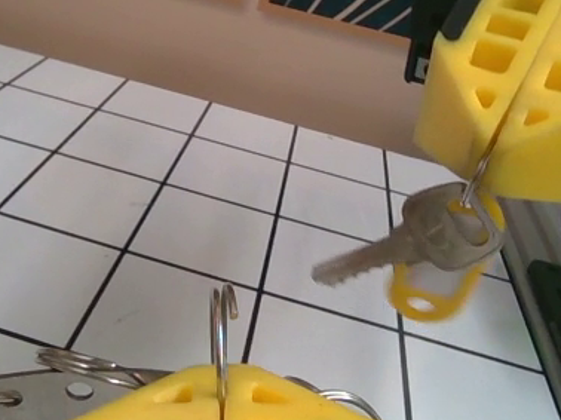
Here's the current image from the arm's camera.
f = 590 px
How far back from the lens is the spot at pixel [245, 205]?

0.501m

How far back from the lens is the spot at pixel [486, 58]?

0.163m

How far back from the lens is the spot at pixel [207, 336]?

0.367m

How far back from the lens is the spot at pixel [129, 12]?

0.674m

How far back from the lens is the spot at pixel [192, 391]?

0.083m

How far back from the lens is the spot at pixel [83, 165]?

0.487m

